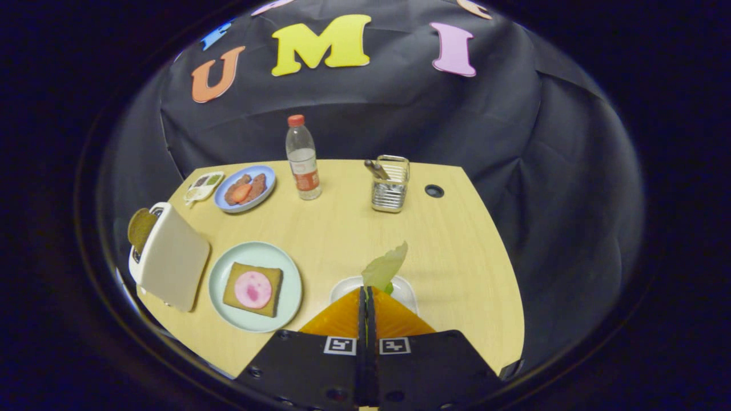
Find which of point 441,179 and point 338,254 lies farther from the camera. point 441,179
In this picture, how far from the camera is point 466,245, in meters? 0.36 metres
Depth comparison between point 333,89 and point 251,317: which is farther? point 333,89
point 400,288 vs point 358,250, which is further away point 358,250
